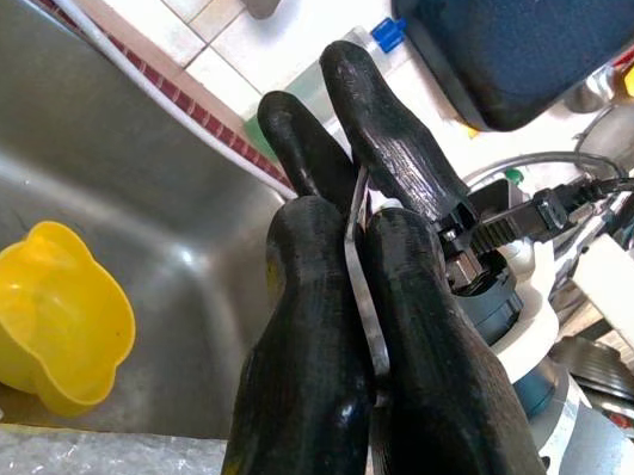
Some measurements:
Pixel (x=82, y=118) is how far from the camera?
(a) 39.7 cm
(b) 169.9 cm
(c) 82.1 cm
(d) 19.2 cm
(a) 39.7 cm
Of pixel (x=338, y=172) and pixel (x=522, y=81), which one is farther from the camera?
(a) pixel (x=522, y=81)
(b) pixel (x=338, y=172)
(a) pixel (x=522, y=81)
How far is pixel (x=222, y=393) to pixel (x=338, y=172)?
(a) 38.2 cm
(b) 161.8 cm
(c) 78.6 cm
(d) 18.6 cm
(a) 38.2 cm
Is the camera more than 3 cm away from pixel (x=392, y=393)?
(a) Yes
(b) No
(a) Yes
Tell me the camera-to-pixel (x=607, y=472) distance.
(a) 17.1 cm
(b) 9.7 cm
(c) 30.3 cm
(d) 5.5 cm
(a) 17.1 cm
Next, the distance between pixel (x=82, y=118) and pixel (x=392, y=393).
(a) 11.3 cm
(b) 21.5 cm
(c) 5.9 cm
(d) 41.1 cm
(d) 41.1 cm
